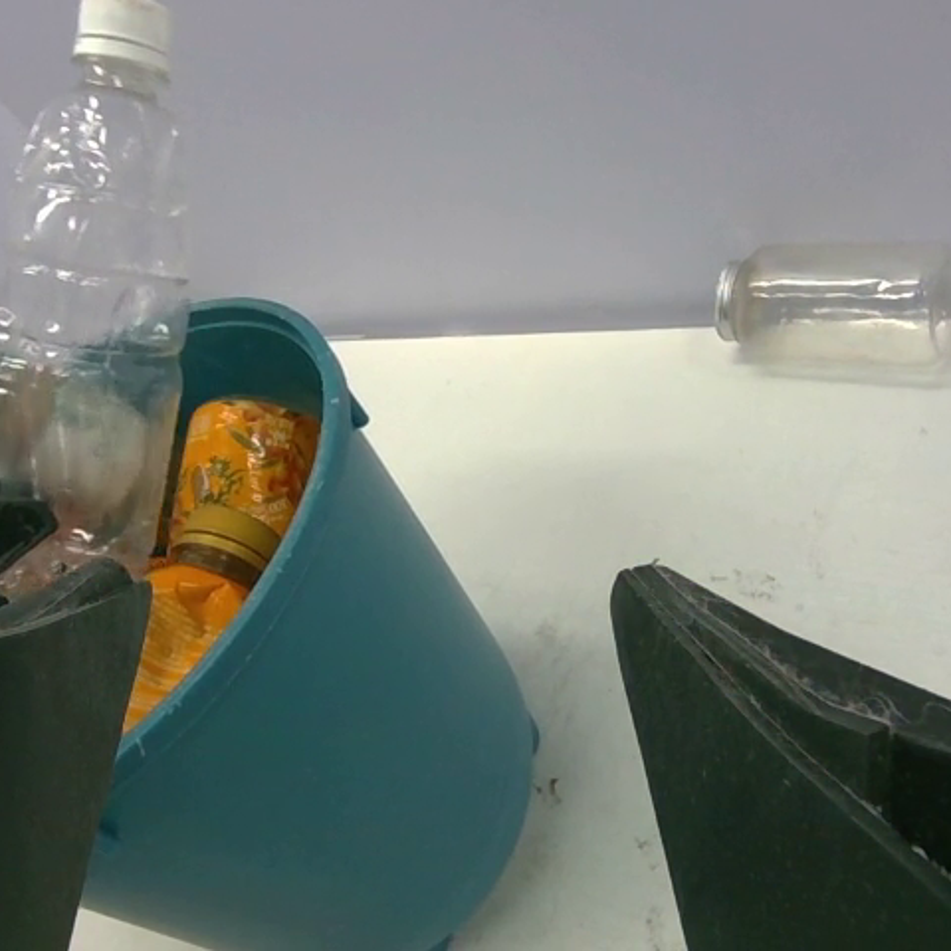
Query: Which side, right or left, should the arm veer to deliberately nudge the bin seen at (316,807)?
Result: left
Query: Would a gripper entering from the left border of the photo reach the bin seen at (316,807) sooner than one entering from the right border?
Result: yes
